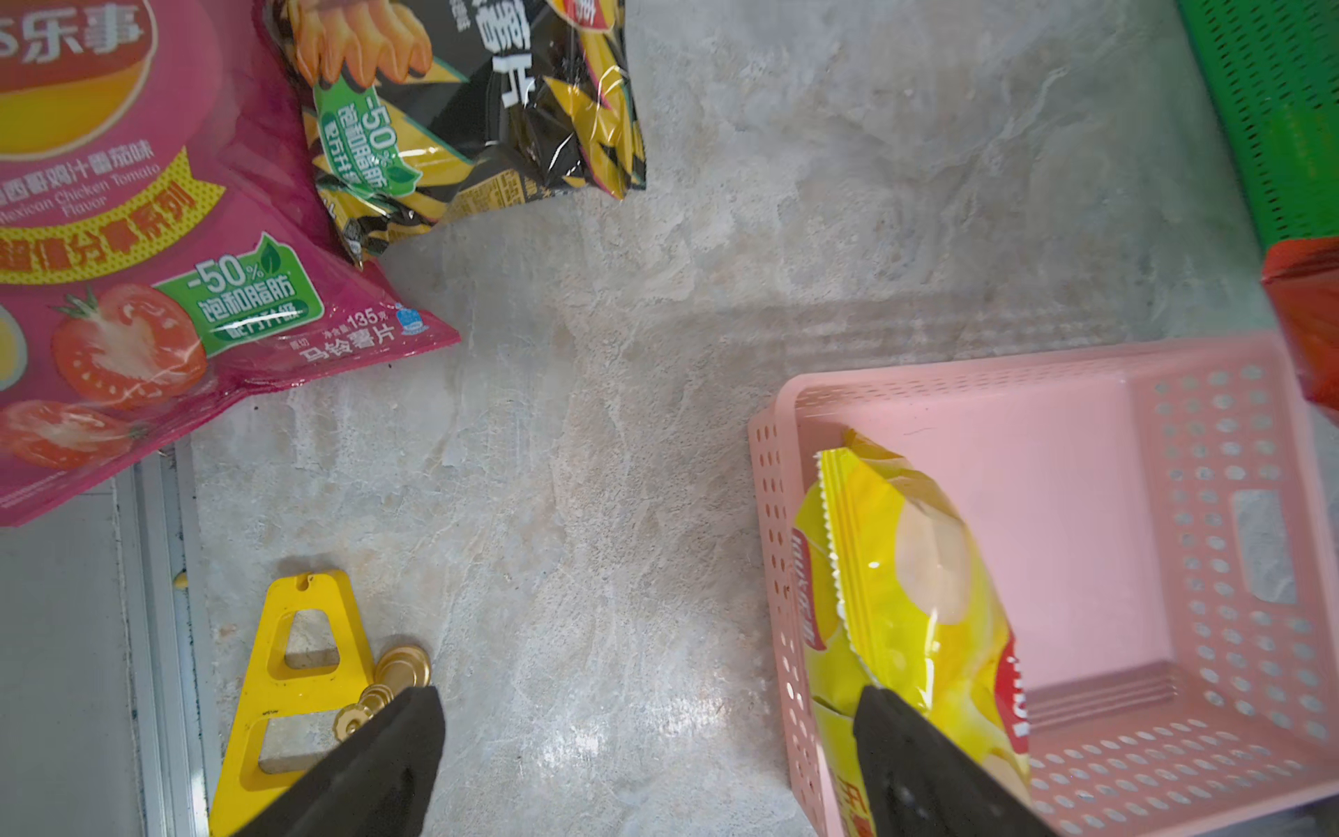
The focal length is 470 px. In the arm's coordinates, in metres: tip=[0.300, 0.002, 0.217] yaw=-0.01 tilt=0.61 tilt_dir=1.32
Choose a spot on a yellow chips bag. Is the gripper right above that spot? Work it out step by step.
Yellow chips bag: pixel (912, 602)
Where the gripper would land: (599, 564)
Gap right in the image ~ 0.089 m
Gap up in the image ~ 0.008 m (as if seen from straight overhead; perspective puts the point's pixel below the landing spot)
Image right, in the arm's axes = (cos(yaw), sin(yaw)) = (cos(-0.01), sin(-0.01)) = (1.000, -0.010)
Image up, in the arm's axes = (-sin(yaw), cos(yaw)) = (0.010, 1.000)
Move = gap right * image right + gap up * image up = 0.089 * (1.000, -0.010) + 0.008 * (0.010, 1.000) = (0.089, 0.007) m
Goal = tip + move = (0.300, 0.002) + (0.089, 0.007) = (0.389, 0.009) m
Length of the move = sqrt(0.089**2 + 0.007**2) = 0.089 m
Lined up (within 0.02 m)? 0.089 >= 0.02, so no
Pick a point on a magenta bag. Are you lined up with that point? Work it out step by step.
Magenta bag: pixel (131, 253)
Where the gripper would land: (599, 564)
Gap right in the image ~ -0.205 m
Gap up in the image ~ 0.140 m
Image right, in the arm's axes = (cos(yaw), sin(yaw)) = (cos(-0.01), sin(-0.01)) = (1.000, -0.010)
Image up, in the arm's axes = (-sin(yaw), cos(yaw)) = (0.010, 1.000)
Move = gap right * image right + gap up * image up = -0.205 * (1.000, -0.010) + 0.140 * (0.010, 1.000) = (-0.204, 0.142) m
Goal = tip + move = (0.300, 0.002) + (-0.204, 0.142) = (0.096, 0.144) m
Length of the move = sqrt((-0.204)**2 + 0.142**2) = 0.249 m
Lined up (within 0.02 m)? 0.249 >= 0.02, so no
